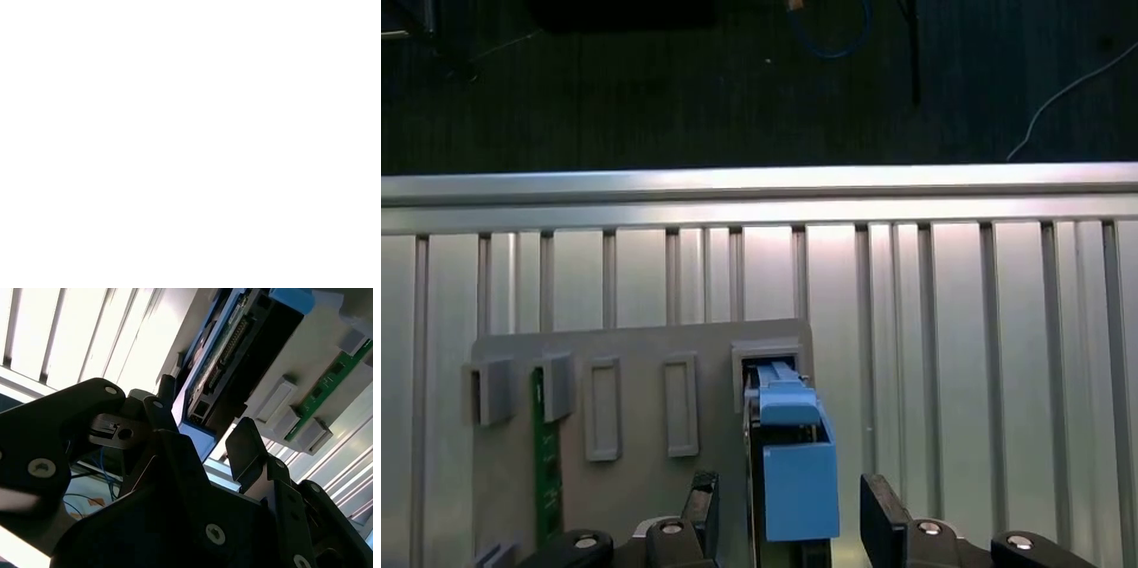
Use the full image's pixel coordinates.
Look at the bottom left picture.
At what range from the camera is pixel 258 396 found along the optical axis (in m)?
0.285

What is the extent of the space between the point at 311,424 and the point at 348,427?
0.055 meters

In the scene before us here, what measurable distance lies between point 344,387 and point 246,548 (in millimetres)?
270

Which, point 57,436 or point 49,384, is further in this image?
point 49,384

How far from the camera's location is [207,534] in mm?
63

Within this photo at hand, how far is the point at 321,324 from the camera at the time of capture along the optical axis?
0.243 meters

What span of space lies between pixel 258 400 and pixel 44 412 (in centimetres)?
24.3

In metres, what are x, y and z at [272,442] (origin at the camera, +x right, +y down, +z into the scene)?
(0.110, 0.019, 0.328)

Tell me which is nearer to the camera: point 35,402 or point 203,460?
point 35,402

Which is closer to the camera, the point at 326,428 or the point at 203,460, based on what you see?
the point at 203,460

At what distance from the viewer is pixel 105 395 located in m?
0.100

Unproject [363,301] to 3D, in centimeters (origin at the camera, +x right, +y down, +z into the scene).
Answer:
(7.8, -5.6, 11.2)

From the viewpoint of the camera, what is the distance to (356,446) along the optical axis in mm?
327

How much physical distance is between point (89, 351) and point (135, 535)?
9.93 inches

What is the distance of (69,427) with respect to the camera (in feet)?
0.274

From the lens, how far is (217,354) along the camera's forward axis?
12.6 centimetres

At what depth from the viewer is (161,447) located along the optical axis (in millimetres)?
87
